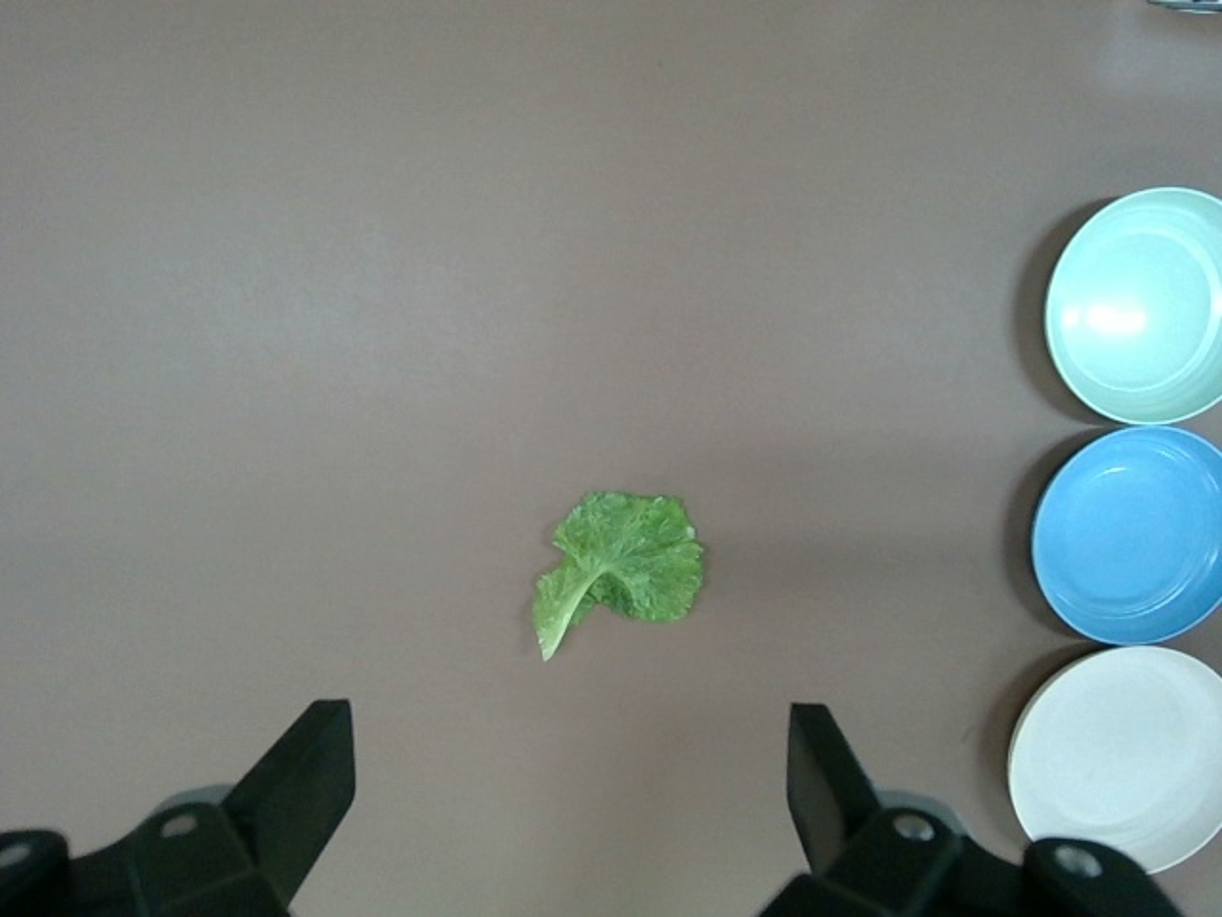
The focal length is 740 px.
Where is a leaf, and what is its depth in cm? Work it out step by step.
Location: (631, 545)
Edges: (537, 585), (693, 539)
Size in pixels = sqrt((693 - 537)^2 + (585 - 539)^2) = 163 px
Real size: about 14.2 cm
Distance = focal length * real size / size in pixels = 740 * 14.2 / 163 = 64.5 cm
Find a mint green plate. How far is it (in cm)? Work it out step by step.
Location: (1135, 291)
Edges: (1134, 193), (1134, 423)
Size in pixels = 423 - 193 = 230 px
Real size: about 19.2 cm
Distance = focal length * real size / size in pixels = 740 * 19.2 / 230 = 61.8 cm
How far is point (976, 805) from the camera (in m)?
0.702
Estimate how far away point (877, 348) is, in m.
0.642
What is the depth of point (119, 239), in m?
0.600
